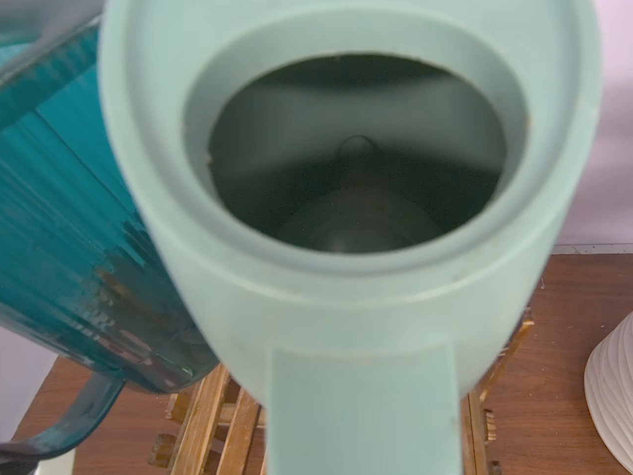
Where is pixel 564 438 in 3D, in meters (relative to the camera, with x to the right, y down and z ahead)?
(0.310, 0.234, 0.373)

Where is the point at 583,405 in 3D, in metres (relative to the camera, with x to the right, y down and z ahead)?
(0.349, 0.204, 0.389)

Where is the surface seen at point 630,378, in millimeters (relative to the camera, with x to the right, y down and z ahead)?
(314, 131, 293)

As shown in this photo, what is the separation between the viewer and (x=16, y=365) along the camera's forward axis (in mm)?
564

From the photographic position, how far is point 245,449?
30.9cm

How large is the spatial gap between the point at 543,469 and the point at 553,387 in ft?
0.324

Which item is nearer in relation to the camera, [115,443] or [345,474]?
[345,474]

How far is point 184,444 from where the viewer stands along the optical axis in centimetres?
32.5

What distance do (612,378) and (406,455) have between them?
16.75 inches

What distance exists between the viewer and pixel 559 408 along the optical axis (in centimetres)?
39.4

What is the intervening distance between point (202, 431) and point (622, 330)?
446 millimetres

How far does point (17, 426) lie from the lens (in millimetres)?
550

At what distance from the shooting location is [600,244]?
516 millimetres

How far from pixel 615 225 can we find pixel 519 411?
0.325 metres

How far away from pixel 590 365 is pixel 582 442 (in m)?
0.088

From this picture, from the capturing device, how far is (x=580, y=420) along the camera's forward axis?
381 mm

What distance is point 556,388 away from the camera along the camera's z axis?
1.338 ft

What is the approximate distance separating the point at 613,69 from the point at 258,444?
20.03 inches

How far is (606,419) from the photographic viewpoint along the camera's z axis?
0.334m

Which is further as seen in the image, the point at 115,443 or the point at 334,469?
the point at 115,443
